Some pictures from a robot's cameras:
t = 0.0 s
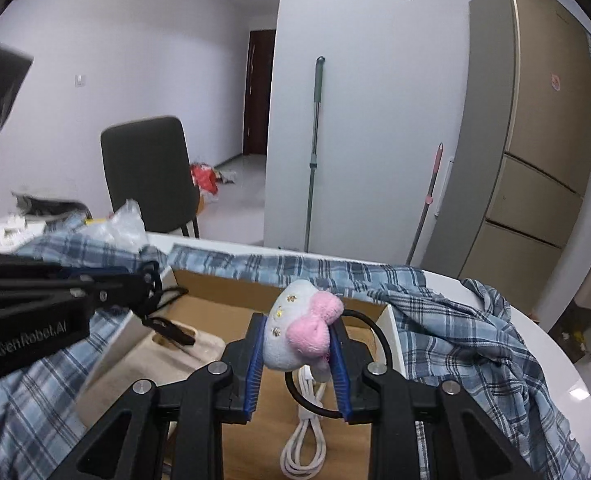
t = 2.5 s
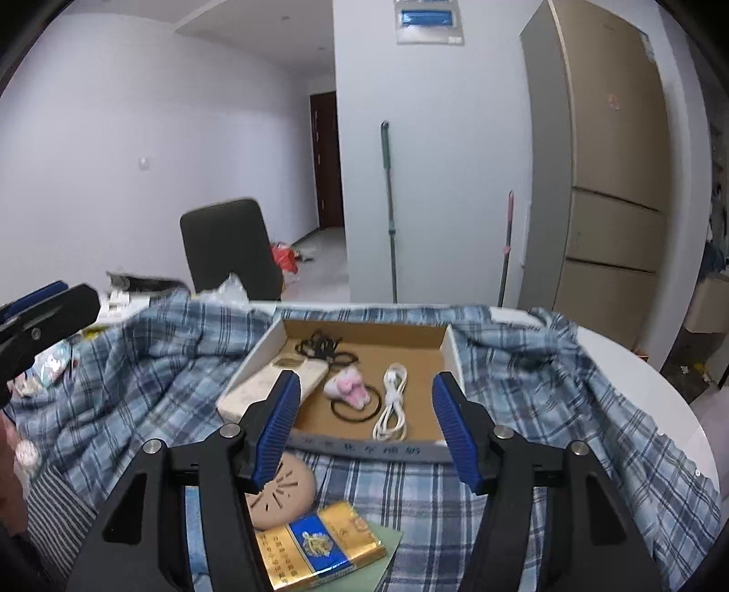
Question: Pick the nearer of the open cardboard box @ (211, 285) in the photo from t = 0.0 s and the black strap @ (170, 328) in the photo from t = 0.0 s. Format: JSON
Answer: {"estimate": "black strap"}

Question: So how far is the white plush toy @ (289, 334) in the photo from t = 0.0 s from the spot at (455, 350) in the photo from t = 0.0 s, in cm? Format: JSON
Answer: {"estimate_cm": 23.7}

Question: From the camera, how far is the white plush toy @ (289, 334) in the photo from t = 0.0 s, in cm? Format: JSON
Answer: {"estimate_cm": 9.5}

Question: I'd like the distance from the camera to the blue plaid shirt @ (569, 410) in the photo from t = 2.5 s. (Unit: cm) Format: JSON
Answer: {"estimate_cm": 22.3}

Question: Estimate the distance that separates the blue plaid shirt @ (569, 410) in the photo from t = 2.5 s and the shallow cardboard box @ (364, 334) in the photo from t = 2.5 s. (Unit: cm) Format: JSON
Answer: {"estimate_cm": 28.1}

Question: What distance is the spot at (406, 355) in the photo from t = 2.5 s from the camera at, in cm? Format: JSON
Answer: {"estimate_cm": 37.2}

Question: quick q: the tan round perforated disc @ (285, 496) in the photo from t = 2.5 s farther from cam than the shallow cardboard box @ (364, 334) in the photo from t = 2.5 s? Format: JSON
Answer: {"estimate": false}

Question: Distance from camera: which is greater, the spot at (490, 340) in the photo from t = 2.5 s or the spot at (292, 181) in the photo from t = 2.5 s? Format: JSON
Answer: {"estimate": "spot at (292, 181) in the photo from t = 2.5 s"}

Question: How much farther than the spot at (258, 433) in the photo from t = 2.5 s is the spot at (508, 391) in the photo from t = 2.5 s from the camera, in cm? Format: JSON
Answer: {"estimate_cm": 22.4}

